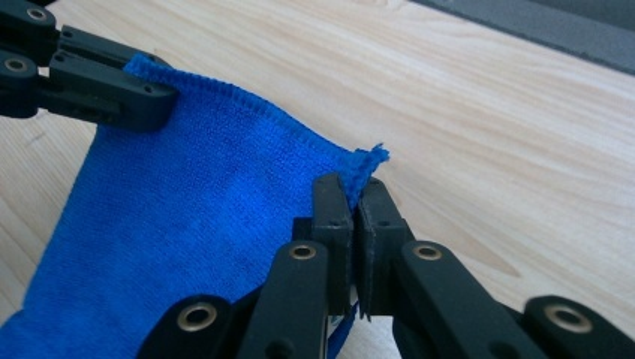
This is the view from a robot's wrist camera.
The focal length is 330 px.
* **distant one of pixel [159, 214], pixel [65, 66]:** pixel [159, 214]
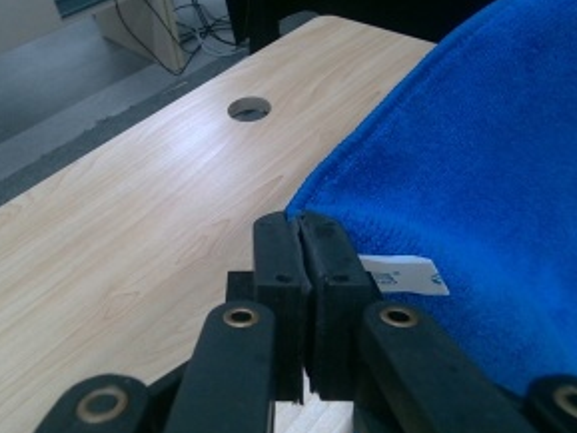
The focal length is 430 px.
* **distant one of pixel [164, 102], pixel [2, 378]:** pixel [164, 102]
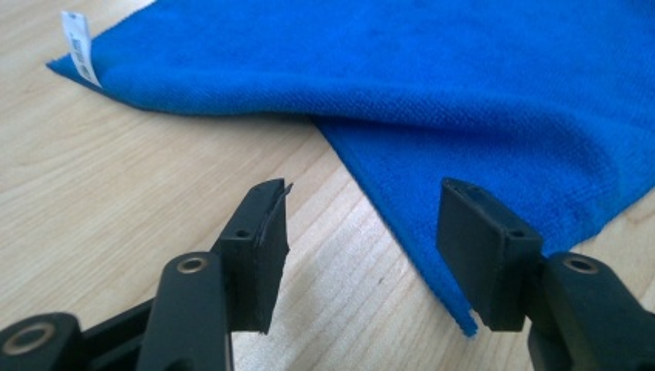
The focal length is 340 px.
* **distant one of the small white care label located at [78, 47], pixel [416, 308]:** small white care label located at [78, 47]
